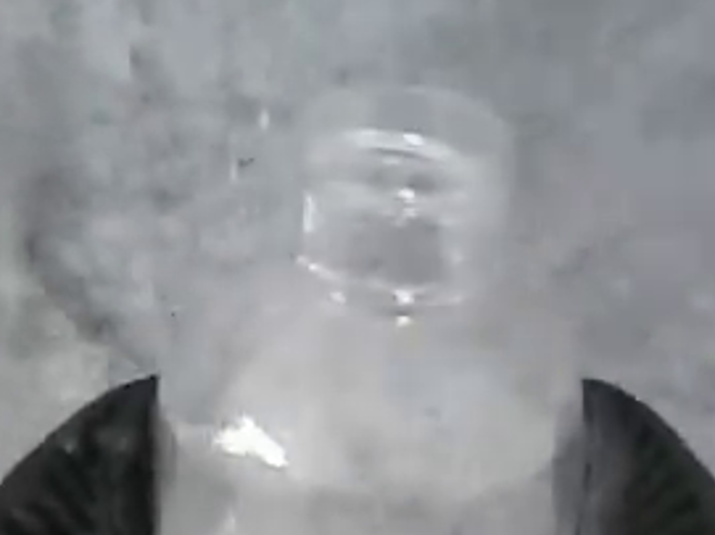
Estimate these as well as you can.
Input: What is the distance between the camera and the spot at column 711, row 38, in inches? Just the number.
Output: 6.5
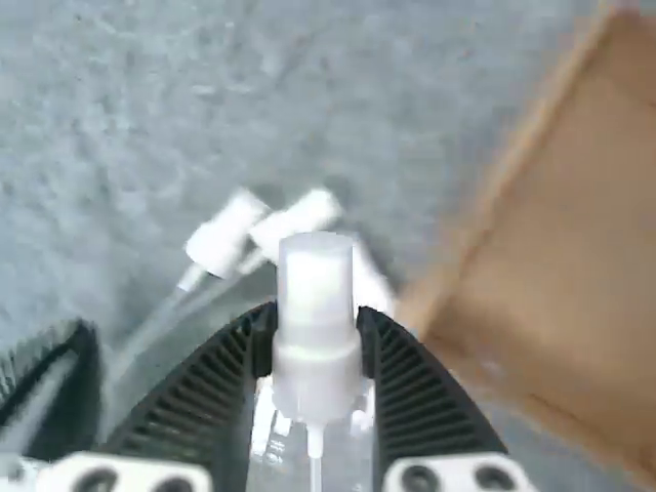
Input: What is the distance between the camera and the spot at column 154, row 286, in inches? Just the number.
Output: 9.3
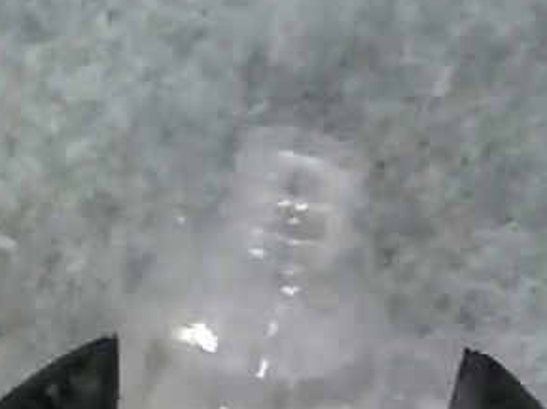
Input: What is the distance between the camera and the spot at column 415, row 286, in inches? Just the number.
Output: 6.2
